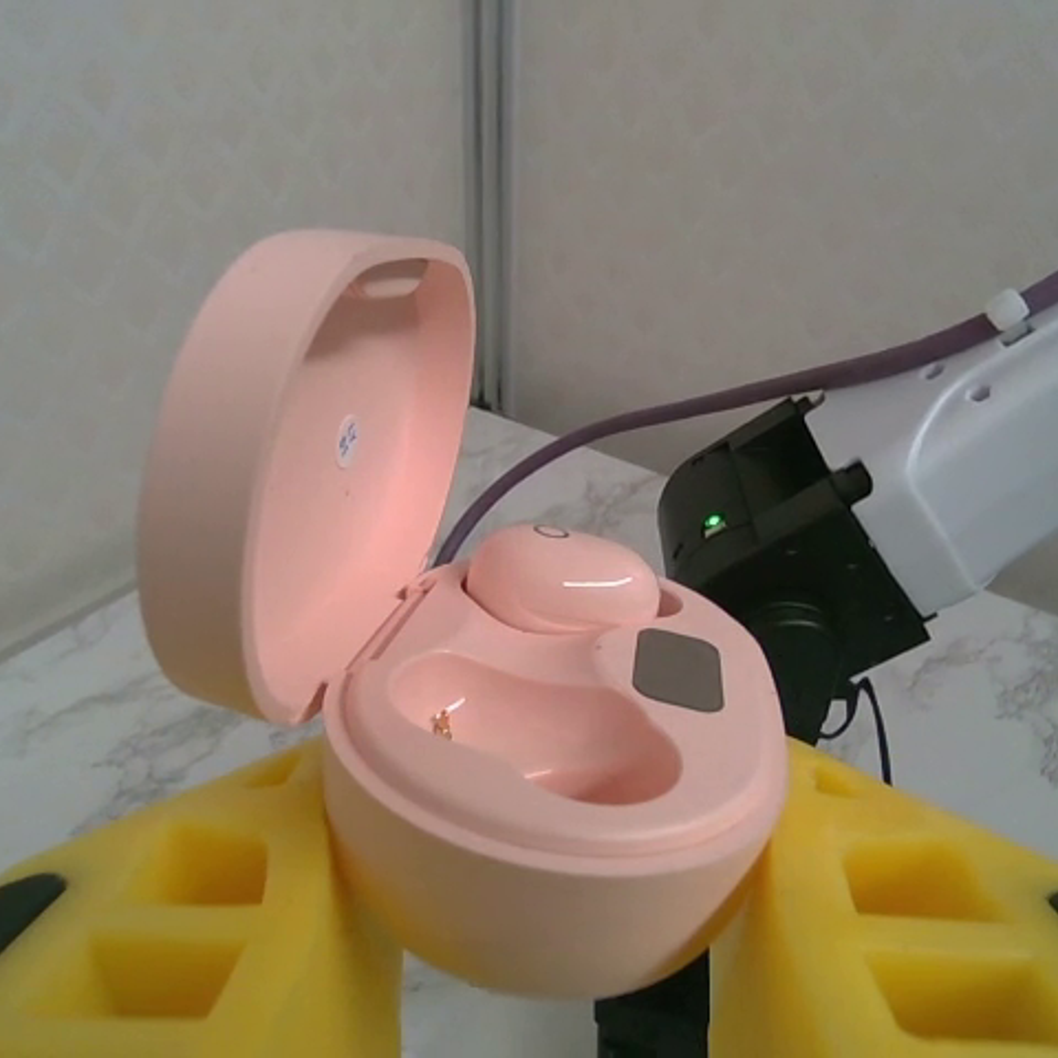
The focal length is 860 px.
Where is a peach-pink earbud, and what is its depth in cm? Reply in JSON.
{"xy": [543, 578], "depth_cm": 9.1}
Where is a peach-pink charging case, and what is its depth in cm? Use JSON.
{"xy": [554, 849], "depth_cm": 6.0}
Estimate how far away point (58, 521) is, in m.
0.61
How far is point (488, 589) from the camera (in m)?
0.09
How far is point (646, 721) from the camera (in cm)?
7.4
